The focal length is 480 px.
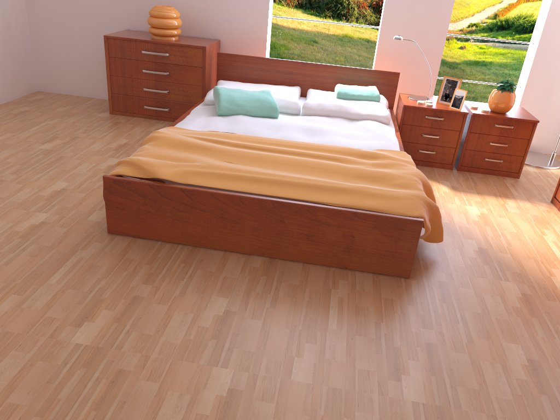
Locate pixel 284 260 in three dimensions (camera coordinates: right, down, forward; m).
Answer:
(0.02, 0.23, 2.23)

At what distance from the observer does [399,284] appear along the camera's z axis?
2.13 meters

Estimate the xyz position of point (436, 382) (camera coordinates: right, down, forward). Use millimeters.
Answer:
(528, 581, 1633)

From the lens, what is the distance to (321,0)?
5683 millimetres

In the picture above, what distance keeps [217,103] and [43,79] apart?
221 centimetres

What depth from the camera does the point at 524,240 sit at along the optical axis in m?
2.61

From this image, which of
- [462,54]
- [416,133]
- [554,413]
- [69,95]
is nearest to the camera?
[554,413]

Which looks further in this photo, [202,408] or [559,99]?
[559,99]

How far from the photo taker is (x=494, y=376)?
1.68 meters

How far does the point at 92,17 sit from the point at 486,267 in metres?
3.65

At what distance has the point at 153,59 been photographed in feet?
12.3

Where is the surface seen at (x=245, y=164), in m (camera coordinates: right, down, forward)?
(-0.17, -0.22, 2.39)

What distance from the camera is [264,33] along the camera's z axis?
155 inches

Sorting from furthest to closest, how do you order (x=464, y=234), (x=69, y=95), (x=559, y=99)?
(x=69, y=95), (x=559, y=99), (x=464, y=234)

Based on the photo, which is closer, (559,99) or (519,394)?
(519,394)

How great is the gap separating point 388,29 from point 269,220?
2.37 metres

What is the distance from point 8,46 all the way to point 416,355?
3988 millimetres

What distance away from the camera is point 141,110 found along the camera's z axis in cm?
395

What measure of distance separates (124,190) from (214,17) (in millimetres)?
2294

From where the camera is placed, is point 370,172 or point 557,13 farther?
point 557,13

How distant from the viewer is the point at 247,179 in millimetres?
2221

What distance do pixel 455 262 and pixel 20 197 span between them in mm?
2252

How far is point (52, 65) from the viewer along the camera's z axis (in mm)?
4319
